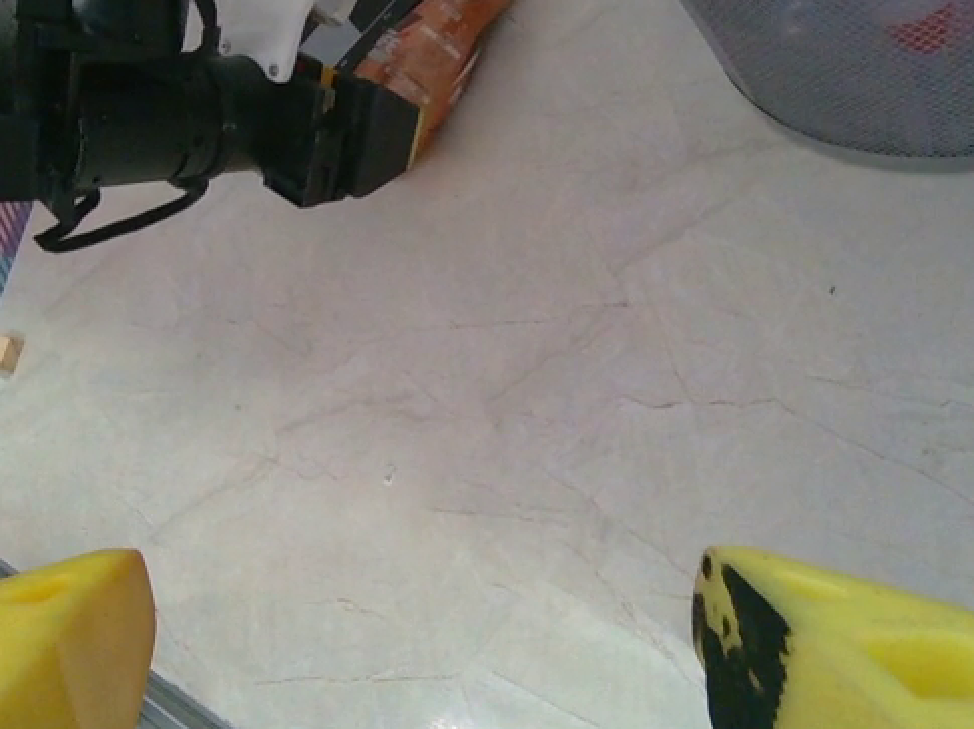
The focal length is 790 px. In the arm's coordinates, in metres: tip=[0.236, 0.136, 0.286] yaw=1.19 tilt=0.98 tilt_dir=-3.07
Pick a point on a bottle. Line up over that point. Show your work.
Bottle: pixel (424, 59)
Going straight down, the gripper lands at: (806, 604)
Gap right in the image ≈ -0.137 m
Gap up in the image ≈ 0.286 m
Image right, in the arm's axes = (cos(yaw), sin(yaw)) = (cos(1.19), sin(1.19)) = (0.372, 0.928)
Image up, in the arm's axes = (-sin(yaw), cos(yaw)) = (-0.928, 0.372)
Move = gap right × image right + gap up × image up = -0.137 × (0.372, 0.928) + 0.286 × (-0.928, 0.372) = (-0.316, -0.021) m
New position = tip + move = (0.236, 0.136) + (-0.316, -0.021) = (-0.080, 0.115) m
Distance to move = √((-0.316)² + (-0.021)²) = 0.317 m
Lined up already (within 0.02 m)? 0.317 ≥ 0.02, so no
